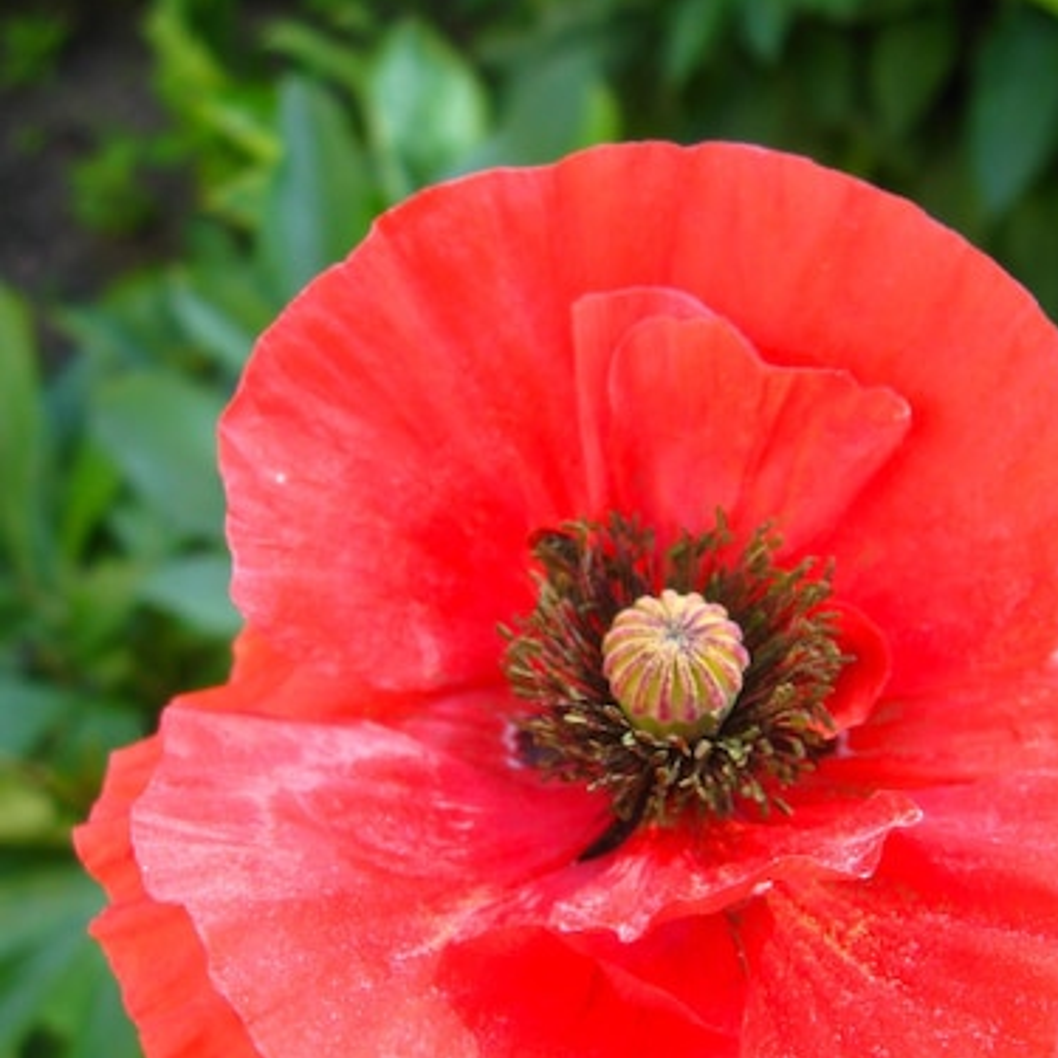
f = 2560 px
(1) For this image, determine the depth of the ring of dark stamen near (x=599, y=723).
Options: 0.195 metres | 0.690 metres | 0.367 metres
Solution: 0.195 metres
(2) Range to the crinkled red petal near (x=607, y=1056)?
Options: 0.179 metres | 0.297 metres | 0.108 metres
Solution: 0.179 metres
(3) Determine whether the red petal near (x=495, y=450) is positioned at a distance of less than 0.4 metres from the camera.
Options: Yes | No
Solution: Yes
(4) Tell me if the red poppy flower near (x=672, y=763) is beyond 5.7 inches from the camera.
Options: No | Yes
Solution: Yes
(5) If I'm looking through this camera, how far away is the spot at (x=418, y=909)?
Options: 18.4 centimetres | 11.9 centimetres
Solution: 18.4 centimetres
